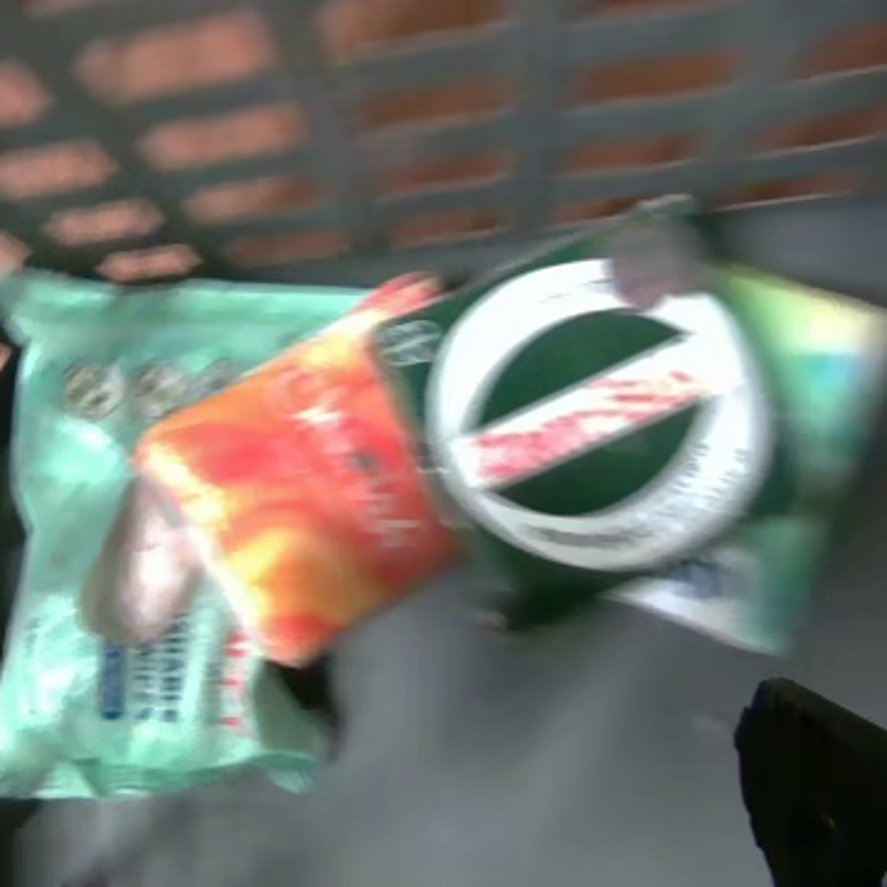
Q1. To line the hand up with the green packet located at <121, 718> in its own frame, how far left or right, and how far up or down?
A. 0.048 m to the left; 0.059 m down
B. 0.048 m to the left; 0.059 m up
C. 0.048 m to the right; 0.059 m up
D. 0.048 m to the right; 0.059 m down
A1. A

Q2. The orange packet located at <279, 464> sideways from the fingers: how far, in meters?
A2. 0.012 m to the left.

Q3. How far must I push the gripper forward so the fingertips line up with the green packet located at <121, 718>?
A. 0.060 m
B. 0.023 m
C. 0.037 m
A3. A

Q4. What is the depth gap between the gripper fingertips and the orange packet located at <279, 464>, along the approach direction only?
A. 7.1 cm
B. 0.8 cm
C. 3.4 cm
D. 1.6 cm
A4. A

